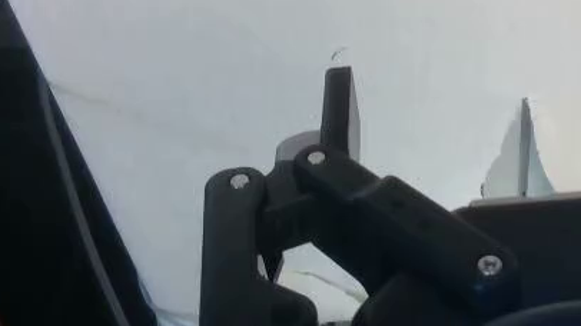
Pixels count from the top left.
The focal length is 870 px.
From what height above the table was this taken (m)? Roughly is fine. 0.53
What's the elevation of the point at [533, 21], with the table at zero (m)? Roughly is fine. 0.00
